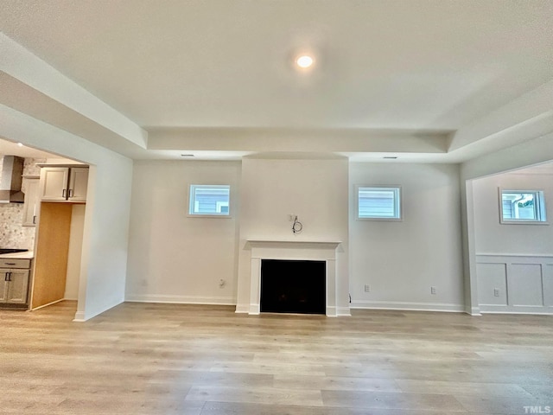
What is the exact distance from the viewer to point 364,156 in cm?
439

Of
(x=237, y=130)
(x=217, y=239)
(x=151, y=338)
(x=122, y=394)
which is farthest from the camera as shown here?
(x=217, y=239)

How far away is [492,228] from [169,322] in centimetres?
565

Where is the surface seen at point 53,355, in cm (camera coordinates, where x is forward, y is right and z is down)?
(278, -235, 156)

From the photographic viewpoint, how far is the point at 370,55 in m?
2.22

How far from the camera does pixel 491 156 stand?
4070 millimetres

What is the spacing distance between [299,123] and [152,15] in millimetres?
2222

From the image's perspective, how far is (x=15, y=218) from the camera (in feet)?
16.8

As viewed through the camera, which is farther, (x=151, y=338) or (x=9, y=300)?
(x=9, y=300)

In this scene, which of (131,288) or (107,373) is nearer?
(107,373)

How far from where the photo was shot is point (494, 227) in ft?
15.5

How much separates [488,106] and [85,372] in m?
5.12

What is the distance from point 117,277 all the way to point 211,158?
8.84ft

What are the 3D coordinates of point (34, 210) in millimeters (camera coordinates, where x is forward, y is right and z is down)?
(4898, -4487, 56)

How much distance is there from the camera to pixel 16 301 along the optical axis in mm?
4234

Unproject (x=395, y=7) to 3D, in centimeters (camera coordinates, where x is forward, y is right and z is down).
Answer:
(172, 77, -130)

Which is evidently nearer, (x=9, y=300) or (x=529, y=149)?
(x=529, y=149)

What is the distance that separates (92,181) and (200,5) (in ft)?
11.3

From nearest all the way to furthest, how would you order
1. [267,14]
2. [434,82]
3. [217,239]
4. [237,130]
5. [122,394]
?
[267,14]
[122,394]
[434,82]
[237,130]
[217,239]

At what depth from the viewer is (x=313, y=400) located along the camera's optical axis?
213 cm

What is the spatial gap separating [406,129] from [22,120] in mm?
4810

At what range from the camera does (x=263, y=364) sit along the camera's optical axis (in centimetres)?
268

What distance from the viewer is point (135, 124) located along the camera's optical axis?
3.91m
